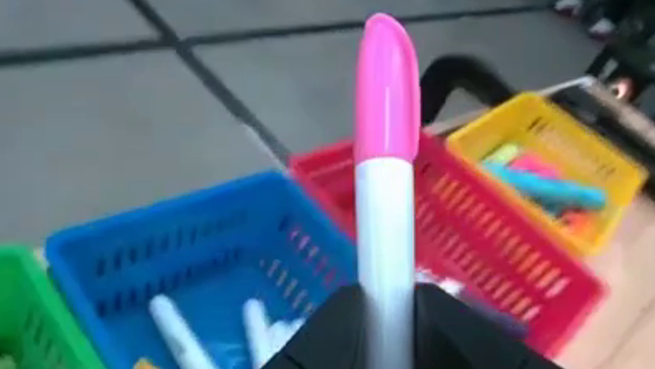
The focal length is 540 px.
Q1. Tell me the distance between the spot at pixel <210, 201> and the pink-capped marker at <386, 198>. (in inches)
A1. 5.6 inches

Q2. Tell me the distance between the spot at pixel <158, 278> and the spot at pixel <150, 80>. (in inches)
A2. 66.3 inches

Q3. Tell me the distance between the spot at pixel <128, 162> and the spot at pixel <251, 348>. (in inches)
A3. 53.2 inches

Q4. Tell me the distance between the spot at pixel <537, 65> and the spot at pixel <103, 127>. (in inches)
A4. 98.0 inches

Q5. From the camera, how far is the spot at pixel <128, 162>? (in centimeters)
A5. 148.8 centimeters

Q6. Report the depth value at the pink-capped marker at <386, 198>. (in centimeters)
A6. 10.6 centimeters

